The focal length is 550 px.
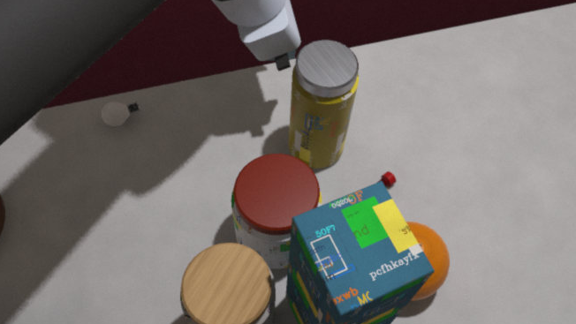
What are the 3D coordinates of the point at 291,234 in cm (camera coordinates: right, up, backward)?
(0.3, -5.2, -39.4)

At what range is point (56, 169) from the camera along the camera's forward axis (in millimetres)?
607

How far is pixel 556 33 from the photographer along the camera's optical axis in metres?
0.727

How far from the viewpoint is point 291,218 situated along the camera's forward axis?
18.69 inches

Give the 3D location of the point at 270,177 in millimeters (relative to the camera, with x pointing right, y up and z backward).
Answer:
(-15, -14, -493)

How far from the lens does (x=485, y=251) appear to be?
57.2 centimetres

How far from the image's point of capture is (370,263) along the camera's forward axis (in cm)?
35.6

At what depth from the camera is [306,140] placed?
0.564 metres

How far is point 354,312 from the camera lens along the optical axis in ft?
1.151

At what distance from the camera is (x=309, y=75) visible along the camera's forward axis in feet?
1.614

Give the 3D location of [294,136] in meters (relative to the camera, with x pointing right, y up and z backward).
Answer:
(0.007, 0.027, -0.577)

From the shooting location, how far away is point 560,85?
68.5cm

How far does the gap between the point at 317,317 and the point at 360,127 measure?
11.20 inches
